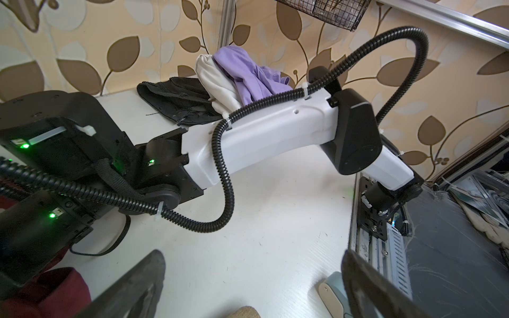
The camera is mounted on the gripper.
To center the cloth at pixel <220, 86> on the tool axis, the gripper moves 7.7 cm left and 3.9 cm up.
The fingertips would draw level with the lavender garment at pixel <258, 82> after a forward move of 40.0 cm.
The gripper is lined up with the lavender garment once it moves 1.7 cm right and 4.9 cm up.
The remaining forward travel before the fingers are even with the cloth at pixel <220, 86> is 39.7 cm.
